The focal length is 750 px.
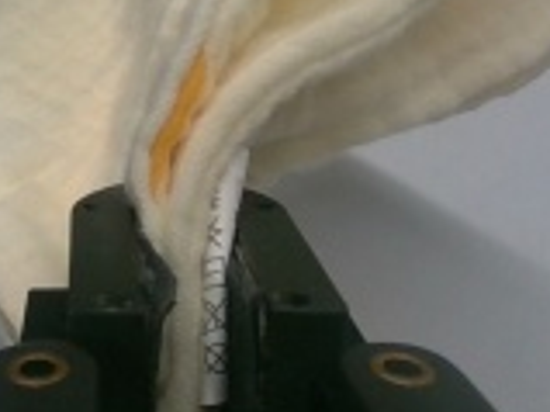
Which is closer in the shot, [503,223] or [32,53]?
[32,53]

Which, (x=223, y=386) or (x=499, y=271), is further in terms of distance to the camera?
(x=499, y=271)

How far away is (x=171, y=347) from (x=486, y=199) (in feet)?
0.544

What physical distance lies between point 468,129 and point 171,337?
0.603ft

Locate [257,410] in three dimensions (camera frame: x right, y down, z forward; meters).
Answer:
(-0.002, 0.021, 0.080)

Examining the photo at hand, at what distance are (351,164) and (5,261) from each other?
0.151 meters

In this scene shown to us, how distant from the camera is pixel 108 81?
129mm

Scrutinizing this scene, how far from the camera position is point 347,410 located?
7.2 centimetres

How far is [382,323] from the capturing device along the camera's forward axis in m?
0.217

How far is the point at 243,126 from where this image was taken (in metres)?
0.096

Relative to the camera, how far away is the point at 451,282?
223 millimetres

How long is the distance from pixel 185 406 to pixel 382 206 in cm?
15.8

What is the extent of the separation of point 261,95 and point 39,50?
6.6 cm

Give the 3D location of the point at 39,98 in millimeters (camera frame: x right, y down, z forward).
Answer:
(-44, -20, 136)

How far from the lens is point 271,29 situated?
10.4cm

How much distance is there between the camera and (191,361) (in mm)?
90

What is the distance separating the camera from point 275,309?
7.9 centimetres

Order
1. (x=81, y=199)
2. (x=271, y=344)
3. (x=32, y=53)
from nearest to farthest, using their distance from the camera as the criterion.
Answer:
1. (x=271, y=344)
2. (x=81, y=199)
3. (x=32, y=53)

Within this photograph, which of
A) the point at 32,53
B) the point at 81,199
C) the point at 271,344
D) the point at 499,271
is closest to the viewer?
the point at 271,344

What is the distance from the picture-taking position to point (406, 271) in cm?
22.6

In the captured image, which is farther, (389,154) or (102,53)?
(389,154)

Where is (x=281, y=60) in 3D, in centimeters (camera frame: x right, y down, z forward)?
(0.0, -1.8, 9.7)

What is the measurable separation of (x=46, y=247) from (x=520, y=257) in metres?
0.149
